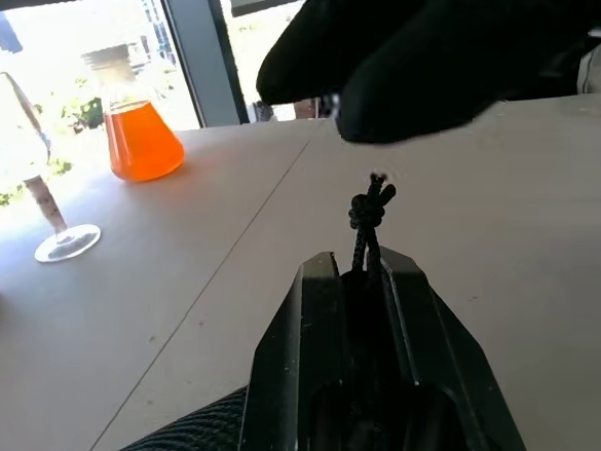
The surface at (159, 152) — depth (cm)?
54.3
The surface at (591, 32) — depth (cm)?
8.8
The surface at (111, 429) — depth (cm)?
22.0
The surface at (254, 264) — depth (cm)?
33.2
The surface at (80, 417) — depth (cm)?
23.0
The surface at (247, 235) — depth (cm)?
37.4
